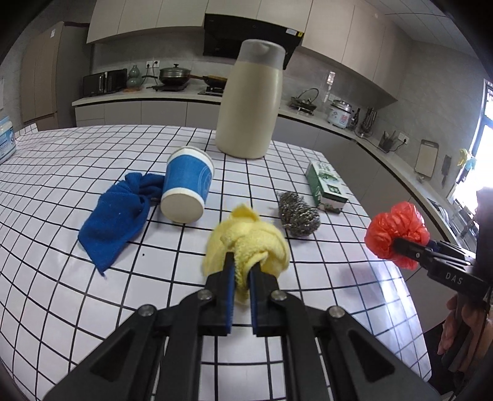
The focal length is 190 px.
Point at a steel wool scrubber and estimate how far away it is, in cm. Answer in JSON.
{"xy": [297, 213], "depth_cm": 23.3}
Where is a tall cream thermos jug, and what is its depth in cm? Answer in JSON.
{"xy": [250, 102], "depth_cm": 31.7}
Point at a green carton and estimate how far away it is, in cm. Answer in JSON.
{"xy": [327, 183], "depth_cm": 31.2}
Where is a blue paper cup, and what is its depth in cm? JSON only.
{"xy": [186, 188], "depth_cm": 19.8}
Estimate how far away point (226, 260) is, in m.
0.11
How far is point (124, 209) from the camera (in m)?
0.18
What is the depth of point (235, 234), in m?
0.12
